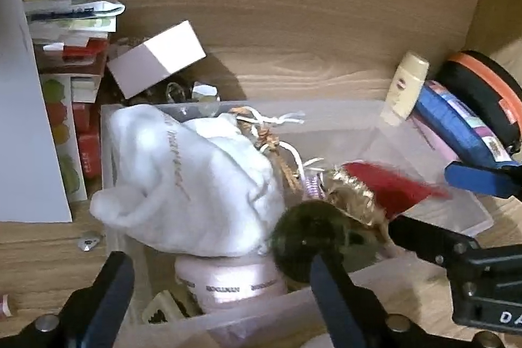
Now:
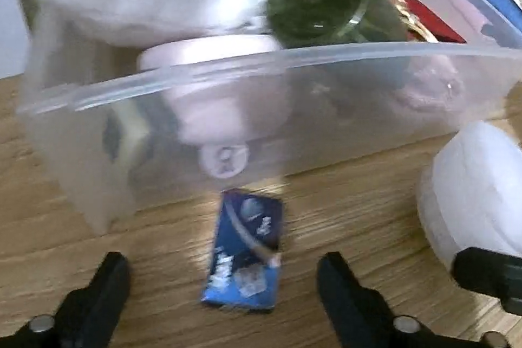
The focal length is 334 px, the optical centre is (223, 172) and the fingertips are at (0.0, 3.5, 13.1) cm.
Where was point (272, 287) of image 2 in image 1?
out of view
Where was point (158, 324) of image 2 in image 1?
out of view
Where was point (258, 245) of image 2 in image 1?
out of view
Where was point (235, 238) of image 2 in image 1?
out of view
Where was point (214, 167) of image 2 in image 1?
[227, 339]
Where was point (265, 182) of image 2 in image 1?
[262, 344]
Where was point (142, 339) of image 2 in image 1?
out of view
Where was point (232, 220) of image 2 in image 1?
out of view
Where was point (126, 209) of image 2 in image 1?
out of view
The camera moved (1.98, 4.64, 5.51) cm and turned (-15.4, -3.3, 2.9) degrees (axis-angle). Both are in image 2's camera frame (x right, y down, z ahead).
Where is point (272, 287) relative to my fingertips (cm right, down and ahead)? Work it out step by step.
Same point in image 1: out of view, so can't triangulate
Depth by eye ≈ 11.9 cm
Right of the camera ≈ 1.8 cm
Down from the camera ≈ 4.3 cm
From the fingertips = (right, down, depth) - fingertips = (1.8, 4.3, 11.9) - (0.0, 3.5, 13.1) = (1.8, 0.8, -1.2) cm
Between the fingers? yes
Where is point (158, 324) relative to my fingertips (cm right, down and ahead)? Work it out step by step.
Same point in image 1: out of view, so can't triangulate
Depth by eye ≈ 11.5 cm
Right of the camera ≈ -2.4 cm
Down from the camera ≈ 5.7 cm
From the fingertips = (right, down, depth) - fingertips = (-2.4, 5.7, 11.5) - (0.0, 3.5, 13.1) = (-2.4, 2.2, -1.6) cm
Between the fingers? maybe
